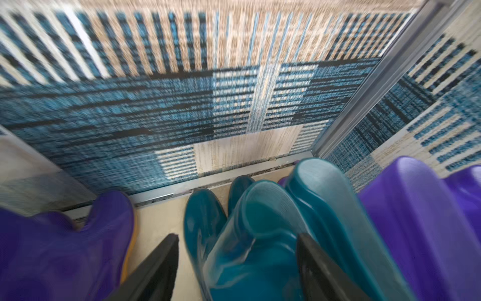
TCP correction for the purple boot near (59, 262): 7.6 inches to the left / 3.8 inches down
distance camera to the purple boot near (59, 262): 7.2 inches
